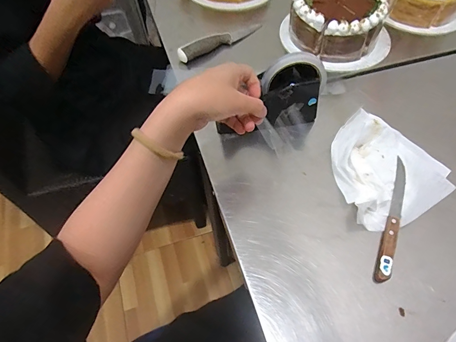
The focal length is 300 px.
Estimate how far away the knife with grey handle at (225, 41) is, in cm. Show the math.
Edges: (178, 58), (261, 23)
True size ≈ 16.7 cm
Size in pixels = √((261 - 178)² + (58 - 23)²) = 90 px
Distance = focal length × true size / size in pixels = 300 × 16.7 / 90 = 55.7 cm
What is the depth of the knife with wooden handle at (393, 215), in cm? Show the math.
Edges: (403, 162), (379, 283)
True size ≈ 17.0 cm
Size in pixels = √((403 - 379)² + (283 - 162)²) = 123 px
Distance = focal length × true size / size in pixels = 300 × 17.0 / 123 = 41.5 cm
